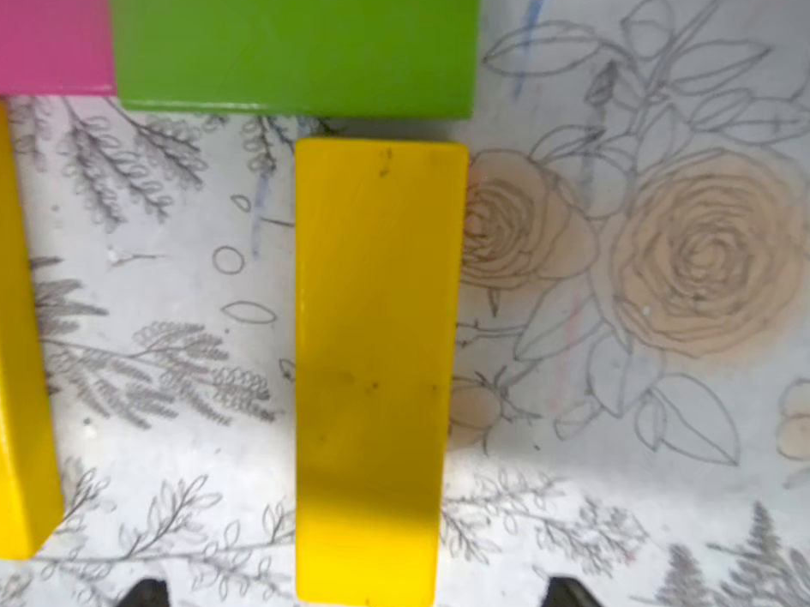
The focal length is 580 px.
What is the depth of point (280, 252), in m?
0.12
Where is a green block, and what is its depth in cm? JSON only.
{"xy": [275, 9], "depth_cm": 9.5}
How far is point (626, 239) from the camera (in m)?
0.11
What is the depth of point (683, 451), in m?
0.12
